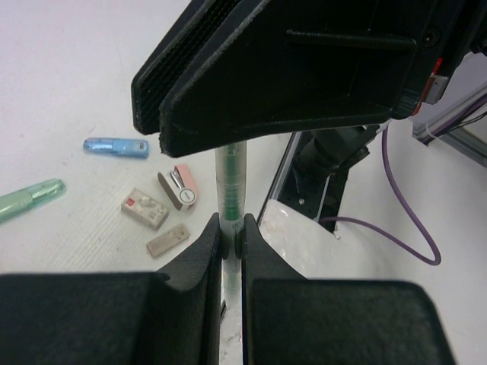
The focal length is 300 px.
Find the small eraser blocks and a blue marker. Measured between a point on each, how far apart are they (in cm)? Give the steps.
Small eraser blocks: at (144, 208), depth ≈ 38.3 cm
Blue marker: at (116, 147), depth ≈ 40.9 cm
Gap across the image ≈ 9.7 cm
Depth gap = 40.9 - 38.3 = 2.6 cm
Distance = √(gap across the image² + depth gap²) = √(9.7² + 2.6²) = 10.0 cm
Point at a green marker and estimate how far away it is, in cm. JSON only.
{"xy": [30, 199], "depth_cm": 34.3}
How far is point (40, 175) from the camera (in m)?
0.369
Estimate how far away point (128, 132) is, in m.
0.440
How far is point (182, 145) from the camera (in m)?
0.062
